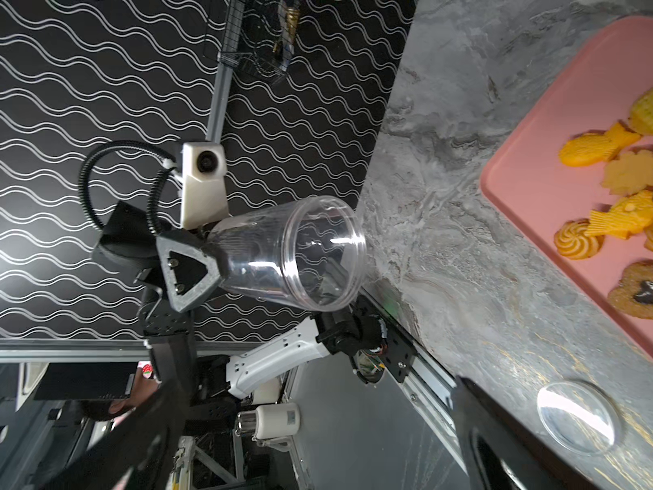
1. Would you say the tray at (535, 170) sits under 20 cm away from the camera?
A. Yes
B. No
B. No
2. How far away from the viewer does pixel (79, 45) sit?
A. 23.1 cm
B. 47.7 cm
B. 47.7 cm
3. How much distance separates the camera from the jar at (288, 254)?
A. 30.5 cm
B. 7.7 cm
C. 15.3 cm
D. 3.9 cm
C. 15.3 cm
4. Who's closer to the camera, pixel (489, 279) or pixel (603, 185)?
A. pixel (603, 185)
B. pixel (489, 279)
A. pixel (603, 185)
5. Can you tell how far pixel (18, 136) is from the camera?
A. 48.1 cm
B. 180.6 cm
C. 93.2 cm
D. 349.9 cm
A. 48.1 cm
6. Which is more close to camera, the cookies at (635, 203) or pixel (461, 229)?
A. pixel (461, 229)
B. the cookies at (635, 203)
B. the cookies at (635, 203)
